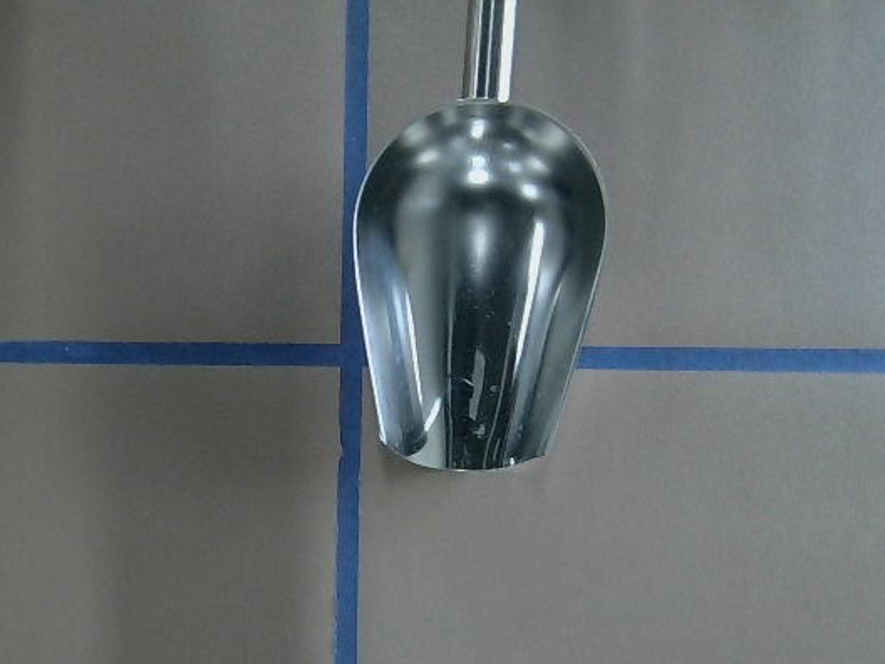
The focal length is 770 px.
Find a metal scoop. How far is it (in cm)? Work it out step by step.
Position in the image: (480, 212)
Endpoints: (354, 232), (604, 232)
Apparent size = 604 - 354 = 250 px
Real size ≈ 9.6 cm
Distance = focal length × real size / apparent size = 770 × 9.6 / 250 = 29.6 cm
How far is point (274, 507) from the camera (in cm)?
34.2
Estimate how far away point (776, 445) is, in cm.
33.2
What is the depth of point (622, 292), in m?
0.34
